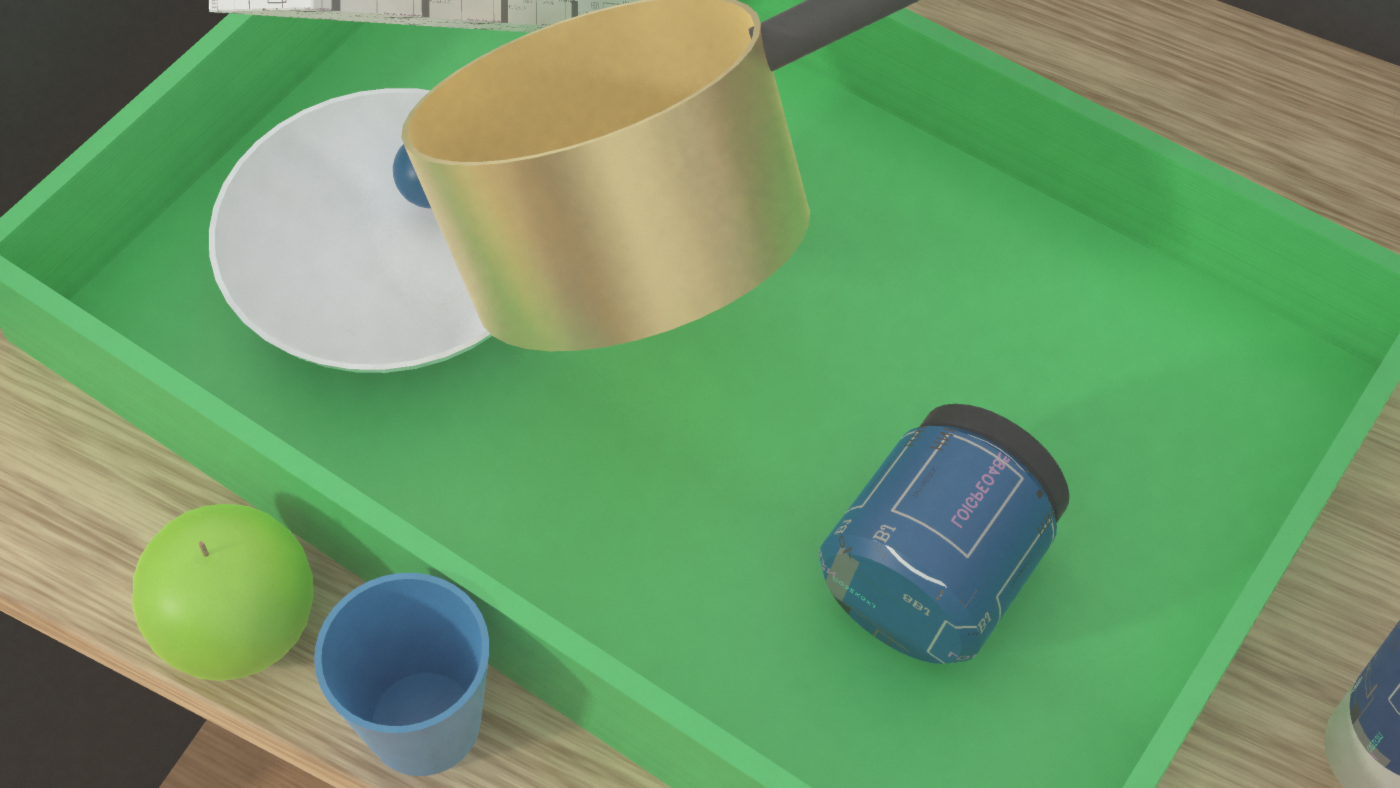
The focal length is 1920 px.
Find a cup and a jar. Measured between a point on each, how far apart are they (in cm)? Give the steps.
Cup: pixel (407, 669), depth ~ 88.4 cm
Jar: pixel (946, 533), depth ~ 83.5 cm
Offset across the image ~ 25.1 cm
Depth offset = 88.4 - 83.5 = 4.9 cm
Straight-line distance = sqrt(offset across the image**2 + depth offset**2) = sqrt(25.1**2 + 4.9**2) = 25.6 cm
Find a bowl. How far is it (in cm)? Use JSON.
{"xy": [339, 244], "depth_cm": 101.6}
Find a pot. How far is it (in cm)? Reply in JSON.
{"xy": [634, 190], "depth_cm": 80.6}
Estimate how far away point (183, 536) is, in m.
0.850
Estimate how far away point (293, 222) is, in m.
1.014
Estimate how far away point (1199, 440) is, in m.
0.958
